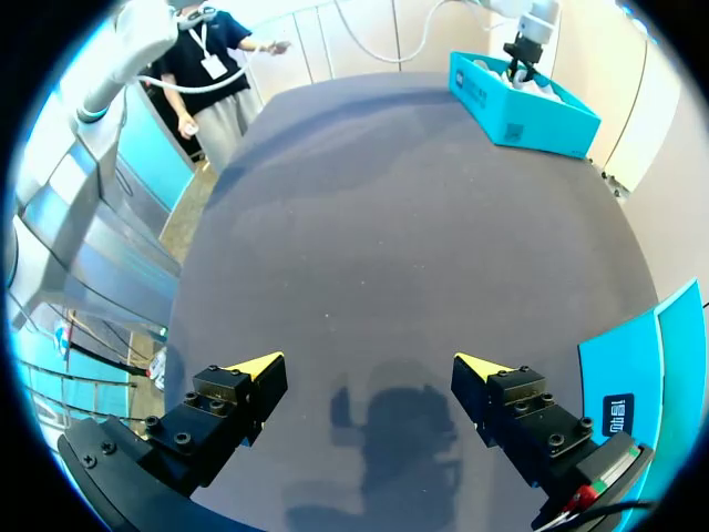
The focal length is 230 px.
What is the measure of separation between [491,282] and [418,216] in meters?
0.137

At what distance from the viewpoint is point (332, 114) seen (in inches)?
19.95

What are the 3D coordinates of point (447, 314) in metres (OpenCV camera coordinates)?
(0.090, 0.048, 0.260)

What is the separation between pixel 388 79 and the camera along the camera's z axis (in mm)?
616

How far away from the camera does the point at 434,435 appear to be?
20.1 cm

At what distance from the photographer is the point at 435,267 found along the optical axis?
0.287 meters

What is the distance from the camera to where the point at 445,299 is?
0.876ft

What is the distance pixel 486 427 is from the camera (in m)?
0.068

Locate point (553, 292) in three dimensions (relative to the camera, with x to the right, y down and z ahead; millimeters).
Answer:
(252, 26, 248)

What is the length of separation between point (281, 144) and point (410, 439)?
611 mm

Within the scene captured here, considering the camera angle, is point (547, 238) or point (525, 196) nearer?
point (547, 238)

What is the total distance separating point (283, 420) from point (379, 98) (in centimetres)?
75.4

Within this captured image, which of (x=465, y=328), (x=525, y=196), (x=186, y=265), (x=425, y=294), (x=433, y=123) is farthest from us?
(x=433, y=123)

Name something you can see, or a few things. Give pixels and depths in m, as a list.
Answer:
- dark table (367, 221): 0.331 m

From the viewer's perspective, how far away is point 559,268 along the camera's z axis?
0.853ft

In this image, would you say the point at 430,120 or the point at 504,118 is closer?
the point at 504,118

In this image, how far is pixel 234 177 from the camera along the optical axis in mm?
442

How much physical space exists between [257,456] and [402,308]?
272 millimetres
